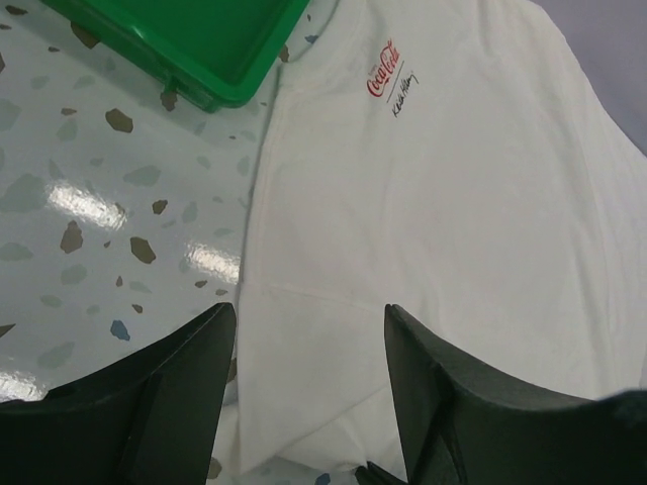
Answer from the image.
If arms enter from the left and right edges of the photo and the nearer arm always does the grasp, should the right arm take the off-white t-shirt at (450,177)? yes
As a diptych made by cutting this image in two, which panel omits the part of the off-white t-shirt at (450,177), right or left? left
